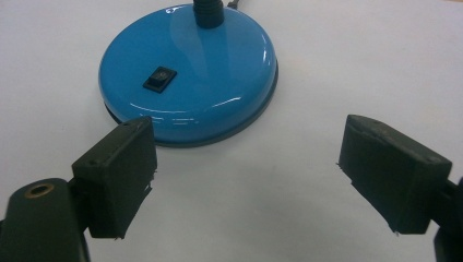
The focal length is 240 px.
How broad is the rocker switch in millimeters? 21 mm
